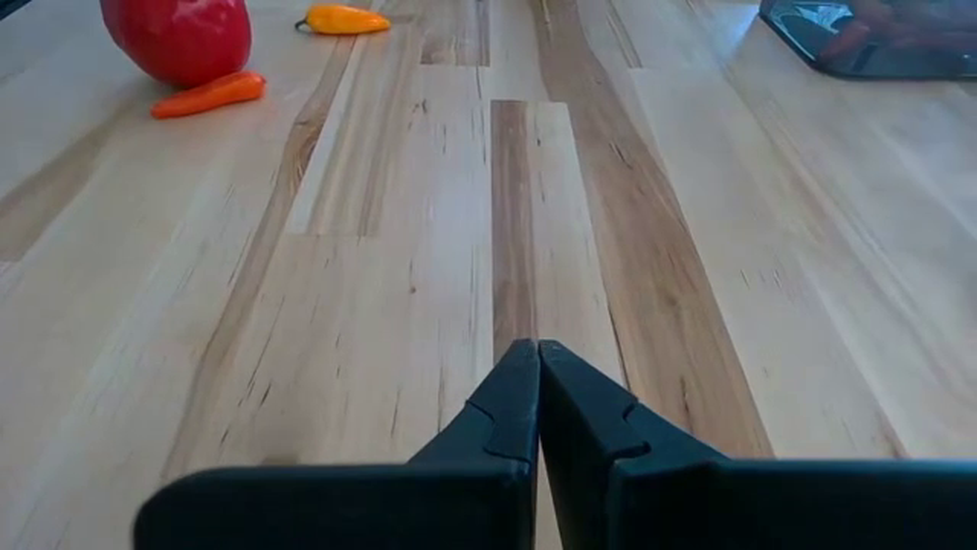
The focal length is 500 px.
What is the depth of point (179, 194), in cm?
21.7
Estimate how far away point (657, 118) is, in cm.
28.1
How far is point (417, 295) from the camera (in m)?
0.187
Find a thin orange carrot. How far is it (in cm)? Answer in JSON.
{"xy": [235, 89], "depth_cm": 26.1}
